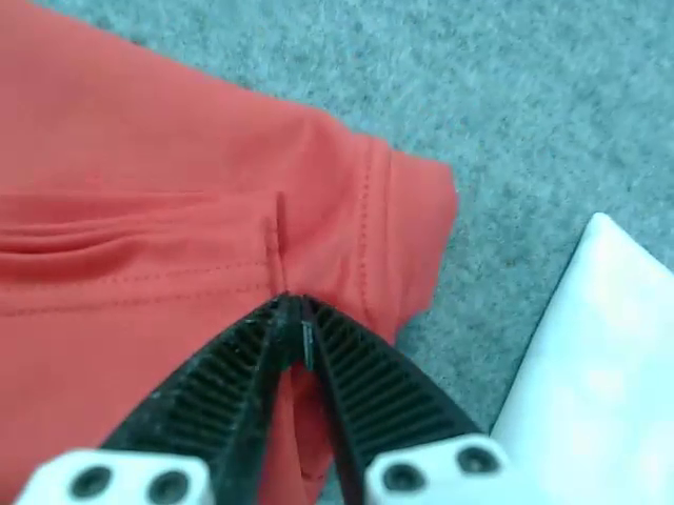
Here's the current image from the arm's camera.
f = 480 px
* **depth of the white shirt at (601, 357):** 17.0 centimetres
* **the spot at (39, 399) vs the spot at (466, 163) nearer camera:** the spot at (39, 399)
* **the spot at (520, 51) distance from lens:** 19.4 centimetres
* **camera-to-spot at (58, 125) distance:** 13.6 centimetres
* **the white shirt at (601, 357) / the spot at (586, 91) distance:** 11.1 centimetres
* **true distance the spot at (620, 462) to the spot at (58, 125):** 21.0 centimetres
